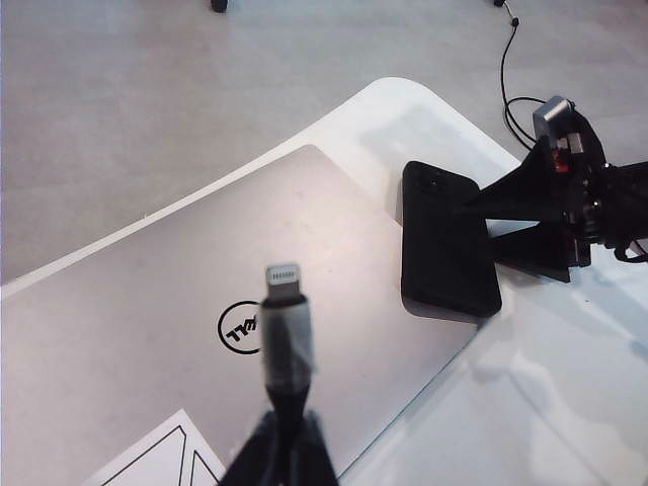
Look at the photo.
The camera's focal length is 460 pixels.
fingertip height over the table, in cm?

I'd estimate 22.7 cm.

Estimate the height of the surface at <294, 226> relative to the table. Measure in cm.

It's 1.9 cm up.

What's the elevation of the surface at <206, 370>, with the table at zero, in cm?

It's 1.8 cm up.

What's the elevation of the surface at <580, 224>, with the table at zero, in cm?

Its height is 8.3 cm.

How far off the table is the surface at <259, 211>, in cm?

Its height is 2.0 cm.

